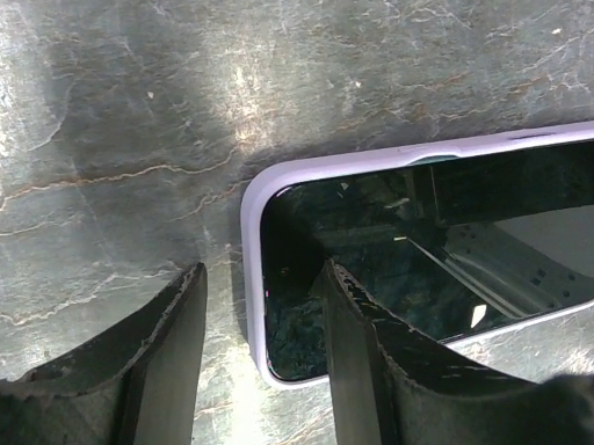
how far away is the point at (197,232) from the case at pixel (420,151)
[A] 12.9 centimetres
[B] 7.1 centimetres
B
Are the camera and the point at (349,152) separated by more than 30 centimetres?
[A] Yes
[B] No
B
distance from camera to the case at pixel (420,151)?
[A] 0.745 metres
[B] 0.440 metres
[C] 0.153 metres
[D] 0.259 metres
C
